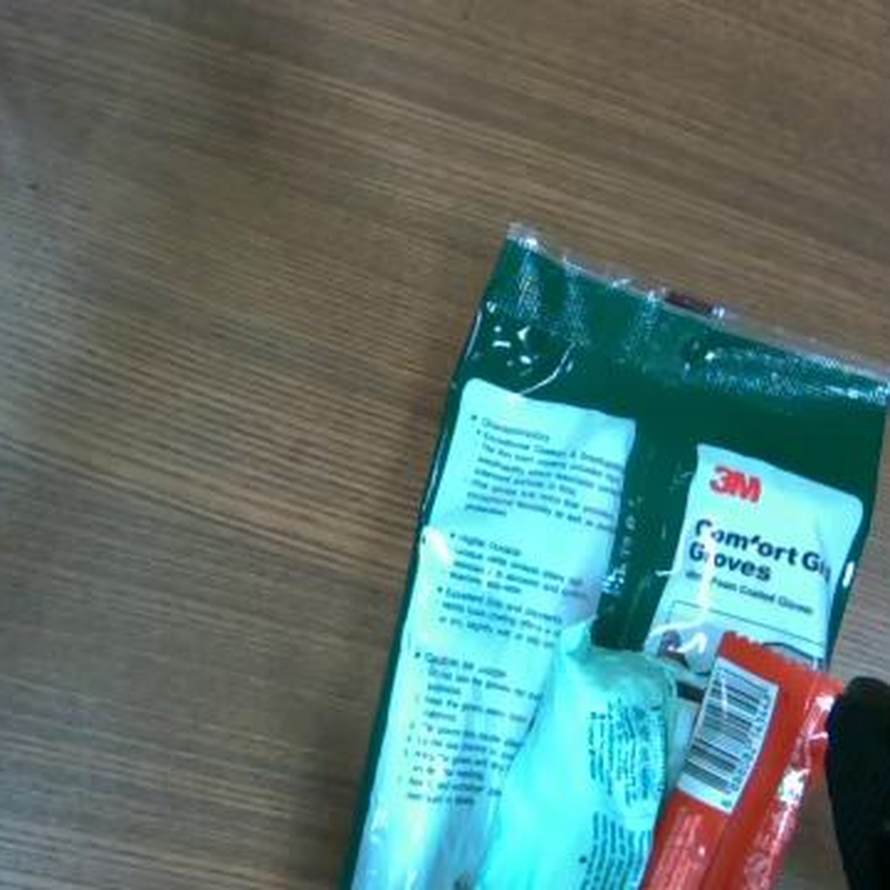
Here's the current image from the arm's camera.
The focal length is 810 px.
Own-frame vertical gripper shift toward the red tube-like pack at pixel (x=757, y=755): Down.
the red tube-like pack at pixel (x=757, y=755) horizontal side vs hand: Right.
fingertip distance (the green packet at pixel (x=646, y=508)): 6 inches.
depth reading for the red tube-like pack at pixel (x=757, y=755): 7 inches.
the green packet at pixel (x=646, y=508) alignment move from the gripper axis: 3 inches right, 2 inches down.
